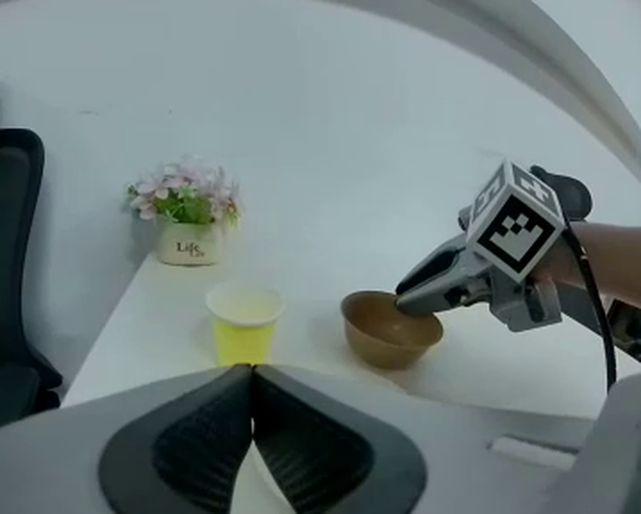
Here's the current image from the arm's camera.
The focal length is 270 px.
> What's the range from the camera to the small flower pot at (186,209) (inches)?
15.9 inches
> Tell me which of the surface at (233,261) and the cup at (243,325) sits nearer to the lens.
the cup at (243,325)
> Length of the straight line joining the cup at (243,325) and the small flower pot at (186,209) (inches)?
11.0 inches
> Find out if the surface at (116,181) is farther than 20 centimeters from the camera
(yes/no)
yes
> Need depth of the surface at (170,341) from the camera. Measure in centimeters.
26.0 centimeters
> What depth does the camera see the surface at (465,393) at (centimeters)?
27.0 centimeters
